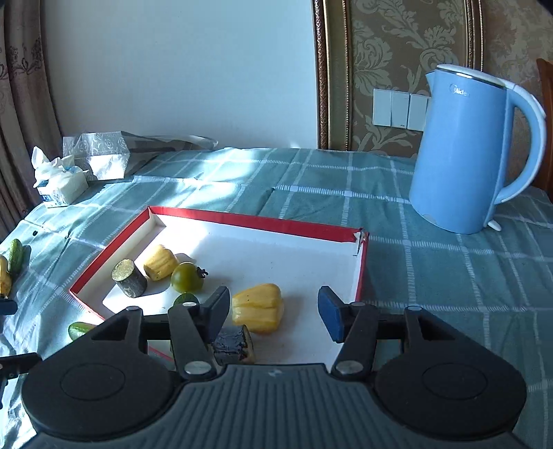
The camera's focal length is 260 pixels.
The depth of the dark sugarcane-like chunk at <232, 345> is 19 cm.
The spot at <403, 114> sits 51 cm from the camera.
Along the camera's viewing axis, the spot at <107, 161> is 53 cm out.
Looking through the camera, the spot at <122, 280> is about 25 cm away.
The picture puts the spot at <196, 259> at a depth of 31 cm.
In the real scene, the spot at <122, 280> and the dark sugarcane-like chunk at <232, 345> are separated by 15 cm, point to point.
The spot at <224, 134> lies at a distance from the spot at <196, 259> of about 50 cm.
